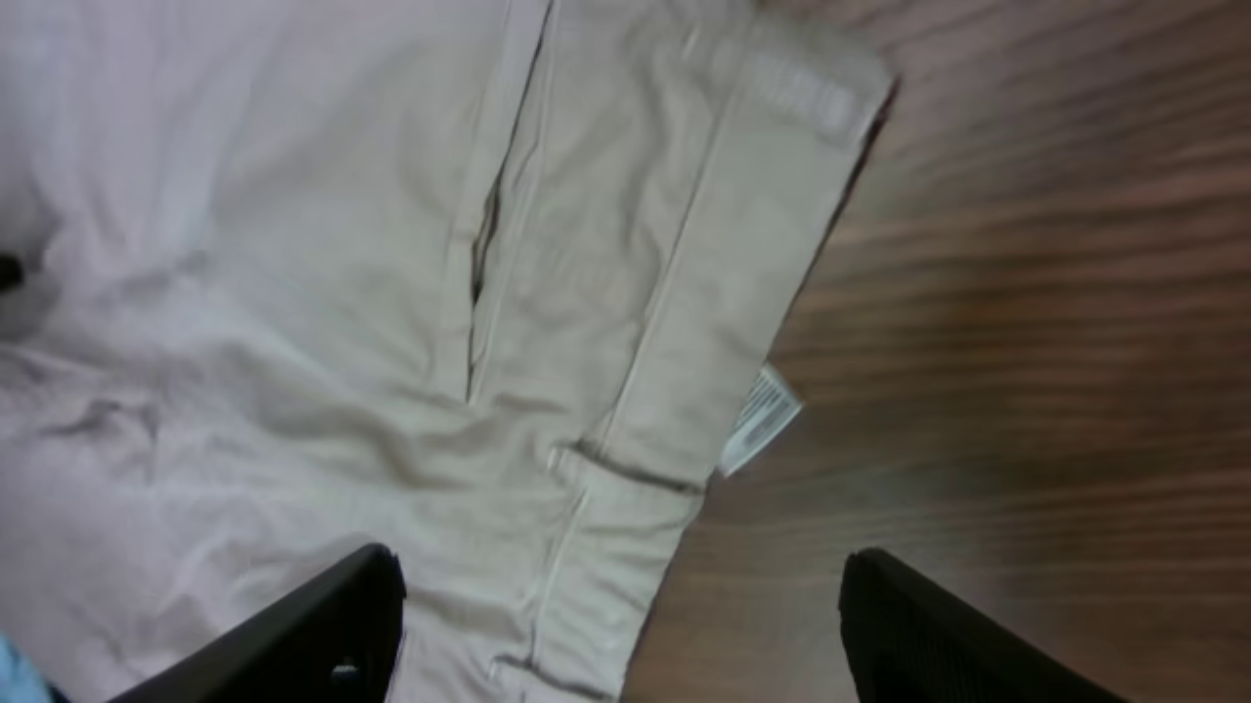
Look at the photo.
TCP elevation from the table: 122 mm
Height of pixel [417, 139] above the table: 0 mm
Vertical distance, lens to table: 199 mm
